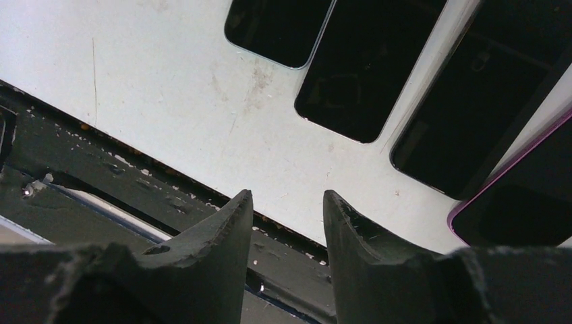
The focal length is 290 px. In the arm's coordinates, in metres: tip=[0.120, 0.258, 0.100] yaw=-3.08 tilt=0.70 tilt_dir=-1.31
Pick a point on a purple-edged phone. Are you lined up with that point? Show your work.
Purple-edged phone: at (517, 214)
Spot straight below the gripper: (307, 161)
Offset right in the image ~ 0.160 m
Offset up in the image ~ -0.037 m
Image right, in the arm's axes = (cos(yaw), sin(yaw)) = (cos(-3.08), sin(-3.08)) = (-0.998, -0.062)
Image up, in the arm's axes = (-sin(yaw), cos(yaw)) = (0.062, -0.998)
Move = offset right * image right + offset up * image up = 0.160 * (-0.998, -0.062) + (-0.037) * (0.062, -0.998) = (-0.162, 0.027) m
Goal = tip + move = (0.120, 0.258) + (-0.162, 0.027) = (-0.042, 0.285) m
Length of the move = sqrt((-0.162)**2 + 0.027**2) = 0.164 m
Lined up (within 0.02 m)? 0.164 >= 0.02, so no
